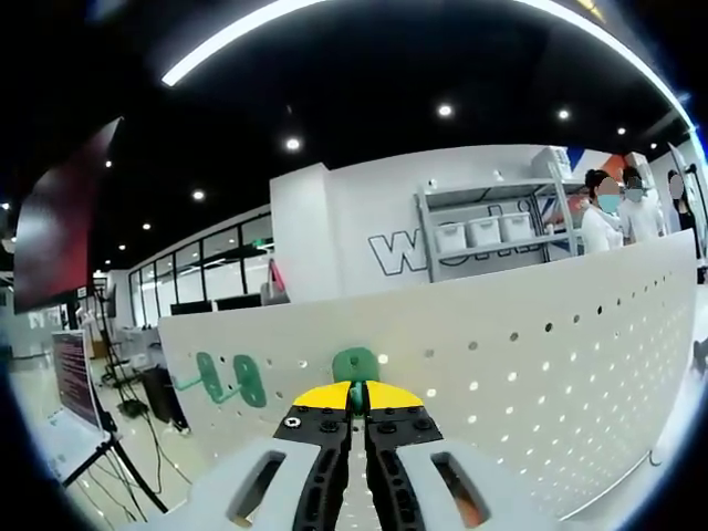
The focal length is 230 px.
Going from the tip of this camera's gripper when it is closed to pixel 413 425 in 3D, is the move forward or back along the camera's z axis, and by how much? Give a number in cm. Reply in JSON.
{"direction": "back", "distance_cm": 5.8}

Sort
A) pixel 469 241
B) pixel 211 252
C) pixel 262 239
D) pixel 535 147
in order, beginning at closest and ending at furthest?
pixel 469 241 → pixel 535 147 → pixel 262 239 → pixel 211 252

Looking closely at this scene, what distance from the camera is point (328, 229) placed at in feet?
7.974

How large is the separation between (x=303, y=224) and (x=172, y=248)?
3721 millimetres

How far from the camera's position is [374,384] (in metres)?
0.106

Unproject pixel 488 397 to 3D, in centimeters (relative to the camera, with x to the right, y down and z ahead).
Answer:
(7.9, 7.5, 11.1)

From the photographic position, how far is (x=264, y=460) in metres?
0.047

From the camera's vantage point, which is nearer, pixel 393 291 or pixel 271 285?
pixel 393 291

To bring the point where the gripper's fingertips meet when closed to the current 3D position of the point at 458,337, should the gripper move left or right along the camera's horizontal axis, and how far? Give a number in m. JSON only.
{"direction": "right", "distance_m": 0.044}

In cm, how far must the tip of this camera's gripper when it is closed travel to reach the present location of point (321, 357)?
3.5

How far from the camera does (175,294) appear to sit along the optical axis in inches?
150.35

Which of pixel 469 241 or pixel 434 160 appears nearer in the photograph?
pixel 469 241

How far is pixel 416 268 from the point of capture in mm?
2485

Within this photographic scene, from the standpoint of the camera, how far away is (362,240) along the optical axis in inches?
103.09

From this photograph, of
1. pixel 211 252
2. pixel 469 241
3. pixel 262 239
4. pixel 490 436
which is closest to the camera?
pixel 490 436

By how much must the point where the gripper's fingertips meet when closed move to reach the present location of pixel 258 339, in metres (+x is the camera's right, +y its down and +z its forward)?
(-0.080, -0.011, 0.018)

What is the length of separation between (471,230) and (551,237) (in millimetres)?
928

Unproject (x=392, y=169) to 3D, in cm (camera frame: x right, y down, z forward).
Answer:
(40.3, -123.1, 255.7)

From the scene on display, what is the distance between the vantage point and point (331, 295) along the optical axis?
241.9cm

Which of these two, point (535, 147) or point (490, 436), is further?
point (535, 147)

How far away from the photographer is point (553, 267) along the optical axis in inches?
4.02

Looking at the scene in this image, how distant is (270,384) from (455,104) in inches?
119.59

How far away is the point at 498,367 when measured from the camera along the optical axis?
110mm

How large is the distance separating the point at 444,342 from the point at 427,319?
0.65 inches

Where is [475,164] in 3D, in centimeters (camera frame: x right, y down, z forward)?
(140.9, -132.0, 233.9)

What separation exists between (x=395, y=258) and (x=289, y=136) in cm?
199.3

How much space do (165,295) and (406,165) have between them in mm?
5359
